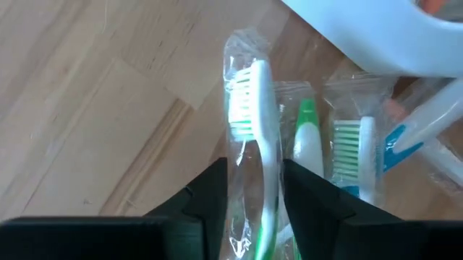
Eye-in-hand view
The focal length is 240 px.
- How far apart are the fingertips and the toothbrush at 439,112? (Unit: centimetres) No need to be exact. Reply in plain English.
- From the fingertips, the distance to the toothbrush at 439,112 comes to 9 centimetres.
